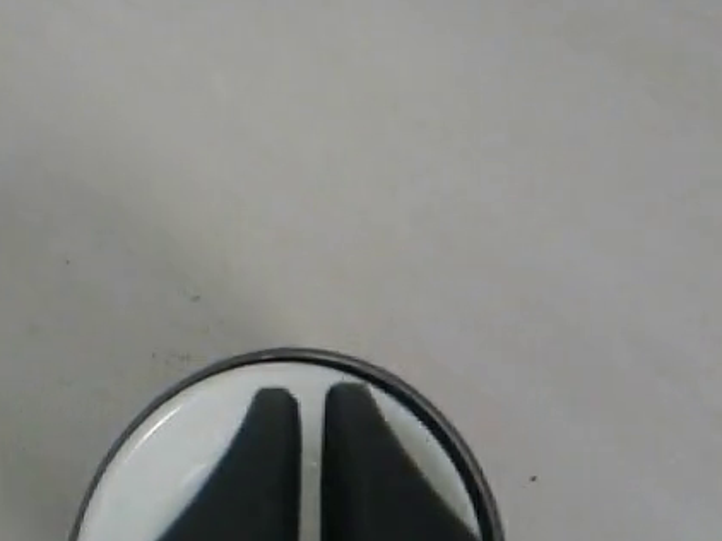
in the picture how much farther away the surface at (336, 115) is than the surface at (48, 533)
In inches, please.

~3.4 in.

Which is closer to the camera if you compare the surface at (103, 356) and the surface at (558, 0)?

The surface at (103, 356).

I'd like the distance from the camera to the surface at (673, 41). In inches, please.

~17.9 in.

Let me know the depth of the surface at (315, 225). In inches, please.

~16.2 in.

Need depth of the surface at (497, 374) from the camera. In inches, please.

~15.1 in.

